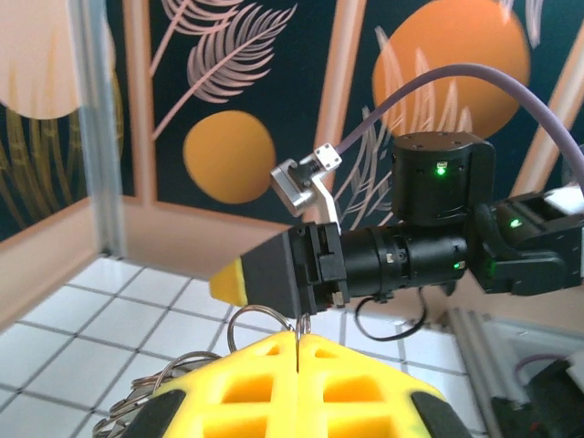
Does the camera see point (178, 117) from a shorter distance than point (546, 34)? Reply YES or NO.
NO.

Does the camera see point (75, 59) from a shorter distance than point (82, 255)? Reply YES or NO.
YES.

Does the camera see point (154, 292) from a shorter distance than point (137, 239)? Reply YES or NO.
YES.

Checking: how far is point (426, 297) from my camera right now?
726 mm.

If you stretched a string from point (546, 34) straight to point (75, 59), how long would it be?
744 mm.

